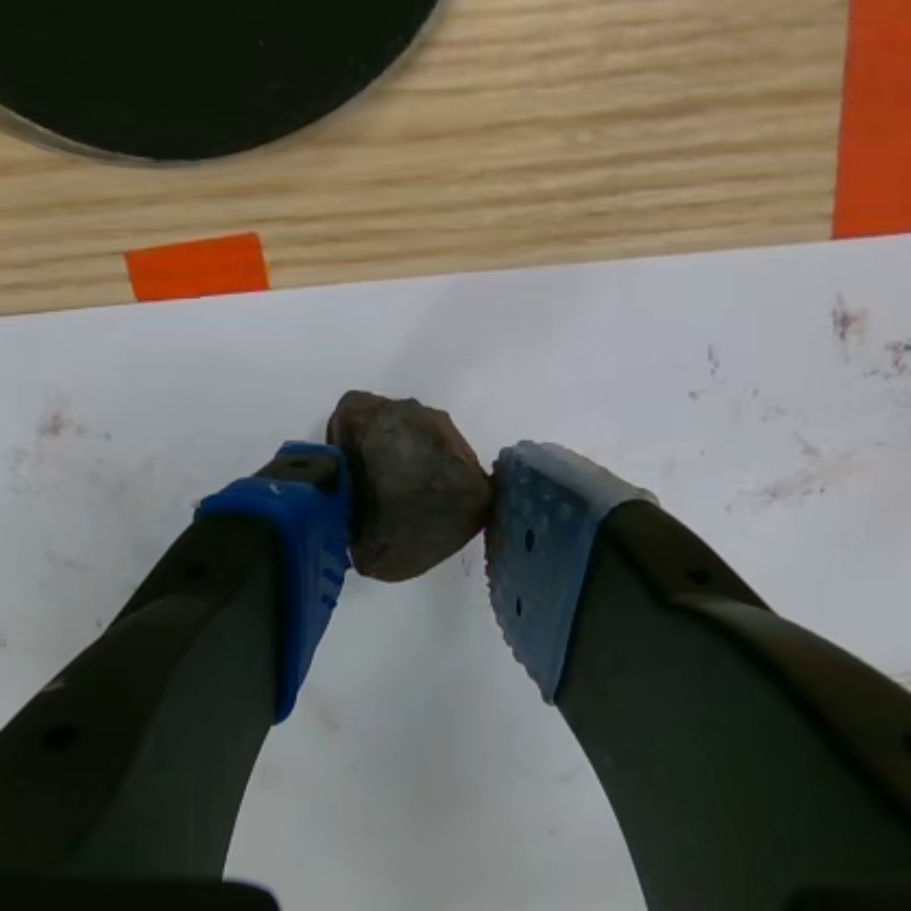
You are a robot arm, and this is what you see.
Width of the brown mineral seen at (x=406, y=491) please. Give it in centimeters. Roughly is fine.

2 centimeters

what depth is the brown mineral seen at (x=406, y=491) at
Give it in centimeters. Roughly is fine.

13 centimeters

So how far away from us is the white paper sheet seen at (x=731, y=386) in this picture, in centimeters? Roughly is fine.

13 centimeters

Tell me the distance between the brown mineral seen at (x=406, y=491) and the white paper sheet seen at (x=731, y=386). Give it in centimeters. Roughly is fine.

5 centimeters

